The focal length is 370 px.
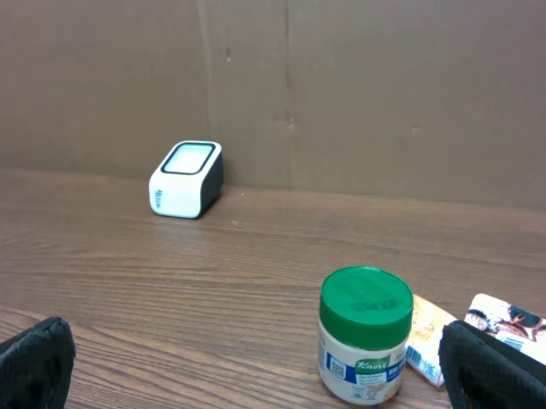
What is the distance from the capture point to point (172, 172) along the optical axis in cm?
57.2

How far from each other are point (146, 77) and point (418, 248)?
1.756 ft

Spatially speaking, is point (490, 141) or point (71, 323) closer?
point (71, 323)

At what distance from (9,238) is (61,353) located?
1.852ft

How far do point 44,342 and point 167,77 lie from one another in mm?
636

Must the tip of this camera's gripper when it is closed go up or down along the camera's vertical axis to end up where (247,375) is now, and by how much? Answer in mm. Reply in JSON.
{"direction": "down", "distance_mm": 108}

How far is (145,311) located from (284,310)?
0.14m

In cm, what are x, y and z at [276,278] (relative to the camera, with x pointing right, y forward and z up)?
(0.4, 42.5, -8.5)

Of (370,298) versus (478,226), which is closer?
(370,298)

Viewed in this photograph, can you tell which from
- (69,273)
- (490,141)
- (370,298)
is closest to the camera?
(370,298)

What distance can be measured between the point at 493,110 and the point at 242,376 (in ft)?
1.60

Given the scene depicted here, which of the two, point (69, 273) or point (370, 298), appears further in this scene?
point (69, 273)

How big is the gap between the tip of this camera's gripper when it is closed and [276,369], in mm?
240

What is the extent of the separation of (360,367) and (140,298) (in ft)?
0.82

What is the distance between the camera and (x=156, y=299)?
0.40 meters

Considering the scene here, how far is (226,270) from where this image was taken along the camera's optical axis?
0.44m

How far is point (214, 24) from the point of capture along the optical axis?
0.58 meters

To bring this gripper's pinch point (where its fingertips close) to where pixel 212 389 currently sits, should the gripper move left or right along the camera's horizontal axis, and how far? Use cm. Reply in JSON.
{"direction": "left", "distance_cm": 4.7}

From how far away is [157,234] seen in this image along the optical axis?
20.85 inches

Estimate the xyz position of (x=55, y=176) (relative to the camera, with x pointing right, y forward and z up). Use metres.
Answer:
(-0.467, 0.777, 0.060)

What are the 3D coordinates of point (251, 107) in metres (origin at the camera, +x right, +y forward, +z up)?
(-0.036, 0.622, 0.164)

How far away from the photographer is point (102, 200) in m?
0.65

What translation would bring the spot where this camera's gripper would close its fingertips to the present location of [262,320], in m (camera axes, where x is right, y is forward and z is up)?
(-0.009, 0.269, -0.080)

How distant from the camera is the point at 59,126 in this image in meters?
0.78

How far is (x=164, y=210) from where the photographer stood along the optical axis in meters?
0.57

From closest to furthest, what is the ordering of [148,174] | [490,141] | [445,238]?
1. [445,238]
2. [490,141]
3. [148,174]

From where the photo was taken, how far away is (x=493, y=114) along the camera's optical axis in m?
0.53
